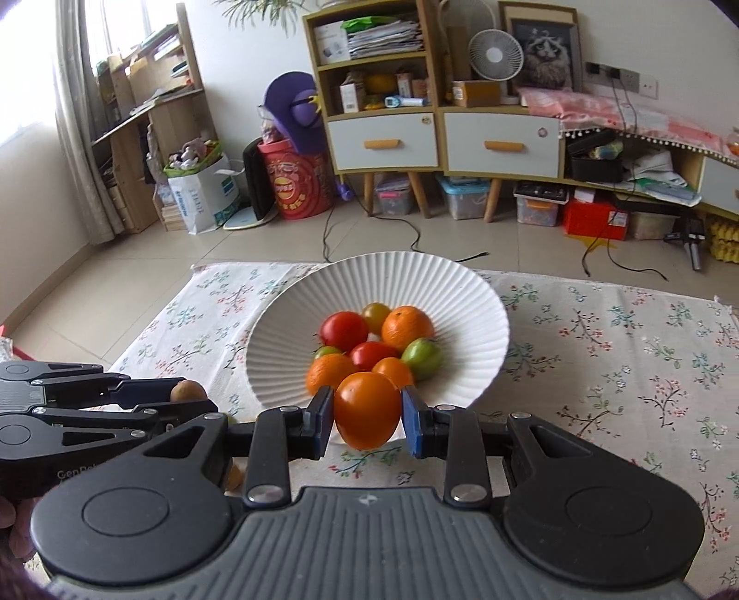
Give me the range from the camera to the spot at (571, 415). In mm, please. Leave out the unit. 216
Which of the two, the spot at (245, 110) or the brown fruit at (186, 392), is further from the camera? spot at (245, 110)
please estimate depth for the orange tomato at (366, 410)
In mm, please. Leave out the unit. 128
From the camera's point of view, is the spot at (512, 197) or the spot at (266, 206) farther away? spot at (266, 206)
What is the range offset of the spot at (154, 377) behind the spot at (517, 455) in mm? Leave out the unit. 248
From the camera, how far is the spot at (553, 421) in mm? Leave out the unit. 216
